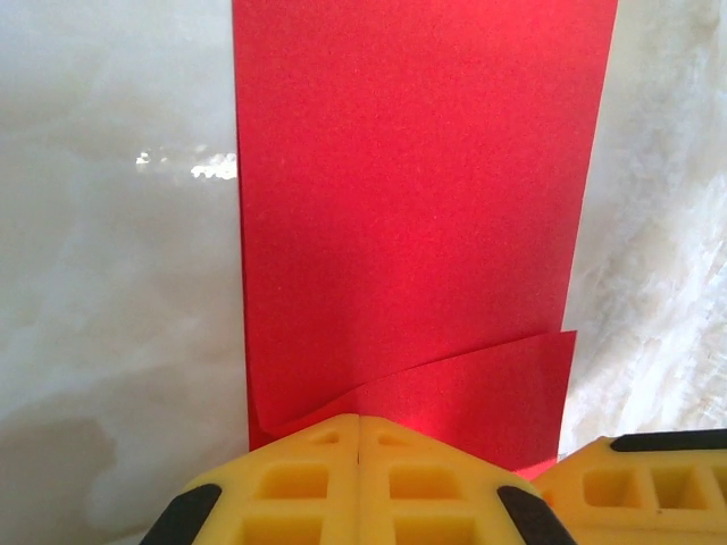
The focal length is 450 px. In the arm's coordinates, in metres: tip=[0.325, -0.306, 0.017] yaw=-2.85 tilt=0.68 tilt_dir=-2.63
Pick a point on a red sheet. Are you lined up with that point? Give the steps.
Red sheet: at (417, 133)
Where the gripper would land if it went straight down: (352, 433)
Error right in the image ≈ 0.015 m
Error up in the image ≈ 0.061 m
Image right, in the arm's axes = (cos(yaw), sin(yaw)) = (cos(-2.85), sin(-2.85)) = (-0.958, -0.287)
Image up, in the arm's axes = (-sin(yaw), cos(yaw)) = (0.287, -0.958)
Move = error right * image right + error up * image up = 0.015 * (-0.958, -0.287) + 0.061 * (0.287, -0.958) = (0.003, -0.063) m
New position = tip + move = (0.325, -0.306) + (0.003, -0.063) = (0.328, -0.369) m
Length of the move = sqrt(0.003^2 + (-0.063)^2) = 0.063 m
Lined up (within 0.02 m)? 0.063 >= 0.02, so no
